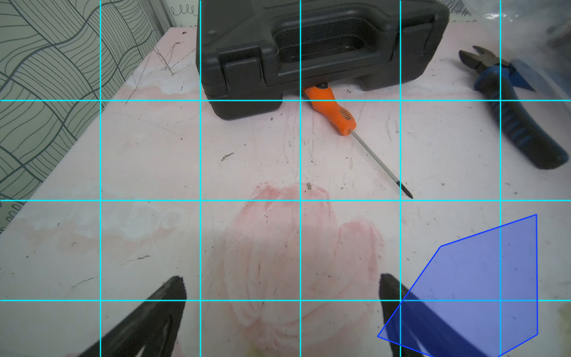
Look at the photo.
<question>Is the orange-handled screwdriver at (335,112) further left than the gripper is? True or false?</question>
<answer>False.</answer>
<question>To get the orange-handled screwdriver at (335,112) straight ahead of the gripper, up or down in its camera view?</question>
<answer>Head up to aim at the orange-handled screwdriver at (335,112).</answer>
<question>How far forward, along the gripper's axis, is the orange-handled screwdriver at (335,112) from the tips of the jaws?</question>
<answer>5.2 inches forward.</answer>
